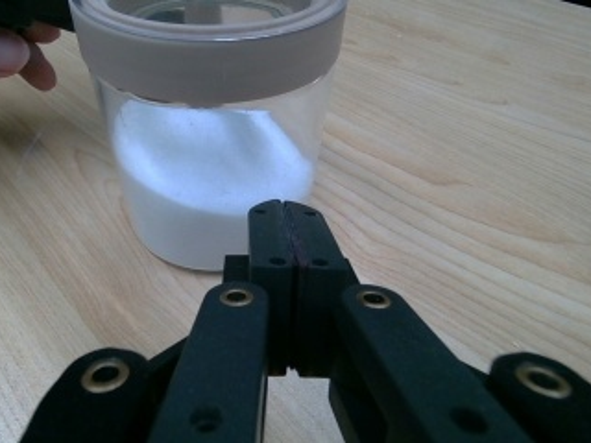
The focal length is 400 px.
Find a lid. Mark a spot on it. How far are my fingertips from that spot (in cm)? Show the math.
Where the fingertips would meet: at (280, 244), depth ≈ 11.2 cm
Lid: at (204, 52), depth ≈ 8.9 cm
Forward = object depth - fingertip depth = 8.9 - 11.2 = -2.3 cm
Right of the fingertips ≈ -1.9 cm
Down from the fingertips ≈ -4.4 cm
Total distance = √(forward² + right² + down²) = √((-2.3)² + (-1.9)² + (-4.4)²) = 5.3 cm
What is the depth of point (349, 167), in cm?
20.5
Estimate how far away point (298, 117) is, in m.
0.120
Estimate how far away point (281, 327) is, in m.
0.081
